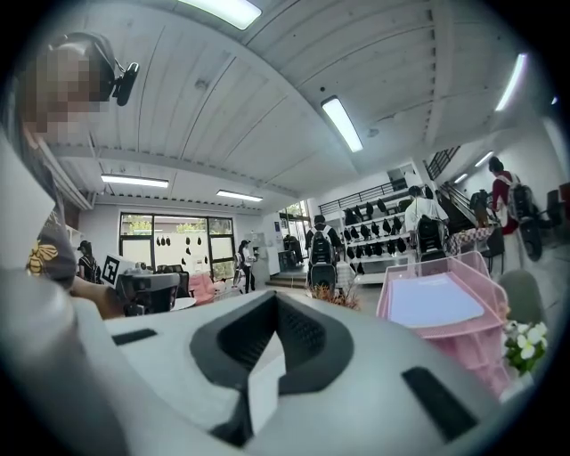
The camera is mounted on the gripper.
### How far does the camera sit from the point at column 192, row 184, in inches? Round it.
Looks like 108 inches.

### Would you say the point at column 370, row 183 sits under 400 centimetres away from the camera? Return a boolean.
False

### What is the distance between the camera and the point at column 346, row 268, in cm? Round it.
Close to 197 centimetres.

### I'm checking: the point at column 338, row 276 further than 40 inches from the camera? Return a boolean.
True

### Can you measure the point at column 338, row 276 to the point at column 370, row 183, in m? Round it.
About 7.57 metres.

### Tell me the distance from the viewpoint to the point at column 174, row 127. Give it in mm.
I'd say 1244 millimetres.

